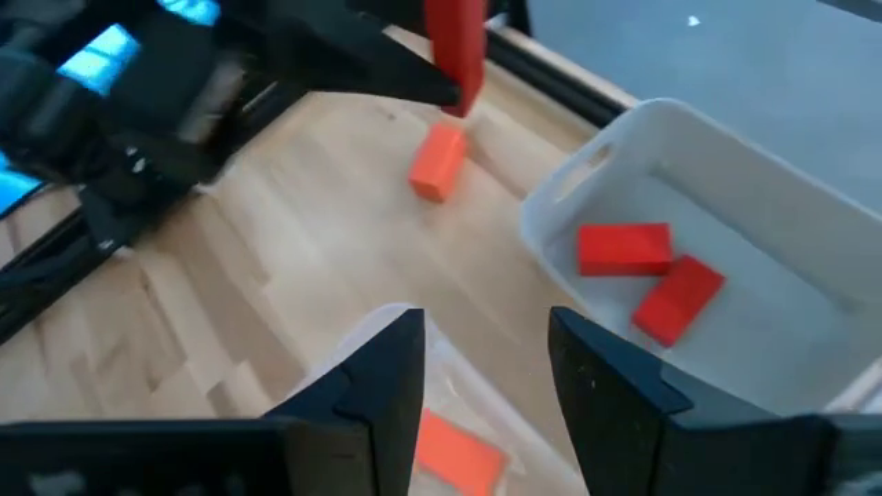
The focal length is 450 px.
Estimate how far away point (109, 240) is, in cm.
45.7
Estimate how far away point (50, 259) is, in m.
0.47
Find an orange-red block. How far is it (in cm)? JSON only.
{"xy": [460, 62], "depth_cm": 15.4}
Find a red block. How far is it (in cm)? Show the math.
Location: (675, 302)
Edges: (649, 334), (704, 266)
Span in the image = sqrt((704 - 649)^2 + (334 - 266)^2) = 87 px
Physical span ≈ 6.3 cm
Distance = focal length * physical span / span in the image = 450 * 6.3 / 87 = 32.6 cm
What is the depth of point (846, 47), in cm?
116.5
